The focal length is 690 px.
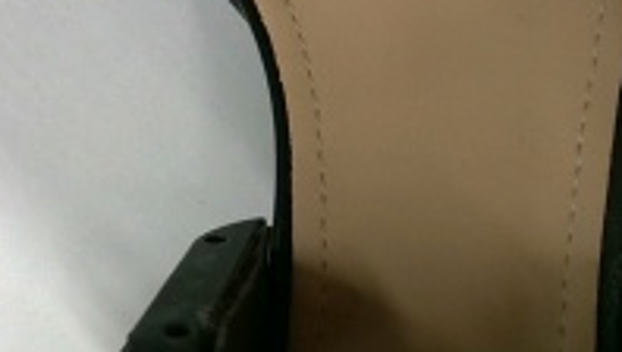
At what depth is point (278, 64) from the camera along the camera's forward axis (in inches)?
3.20

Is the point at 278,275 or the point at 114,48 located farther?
the point at 114,48

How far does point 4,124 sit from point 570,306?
10.7 centimetres

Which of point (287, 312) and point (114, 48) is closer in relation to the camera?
point (287, 312)

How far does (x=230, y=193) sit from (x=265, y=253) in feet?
0.152

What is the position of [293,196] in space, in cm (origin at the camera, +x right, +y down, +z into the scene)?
(-0.2, 0.2, 8.0)

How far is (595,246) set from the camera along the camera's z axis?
7.6 cm

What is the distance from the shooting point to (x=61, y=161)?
0.439 feet

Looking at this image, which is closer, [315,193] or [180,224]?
[315,193]

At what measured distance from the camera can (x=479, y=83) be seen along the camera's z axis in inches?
3.04

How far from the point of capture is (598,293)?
0.250ft

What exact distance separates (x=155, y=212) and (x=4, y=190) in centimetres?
3.0

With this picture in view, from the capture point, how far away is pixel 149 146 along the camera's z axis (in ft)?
0.429

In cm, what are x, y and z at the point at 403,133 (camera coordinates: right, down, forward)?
(1.1, -0.5, 7.8)

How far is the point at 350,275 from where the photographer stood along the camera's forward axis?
79mm

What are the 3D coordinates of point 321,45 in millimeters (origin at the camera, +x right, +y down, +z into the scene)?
(1, -15, 80)

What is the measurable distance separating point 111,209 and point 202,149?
0.022 meters

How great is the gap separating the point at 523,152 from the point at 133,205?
0.082 m

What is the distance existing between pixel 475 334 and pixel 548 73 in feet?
0.101

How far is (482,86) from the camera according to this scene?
0.253 feet

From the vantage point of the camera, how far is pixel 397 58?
79 mm
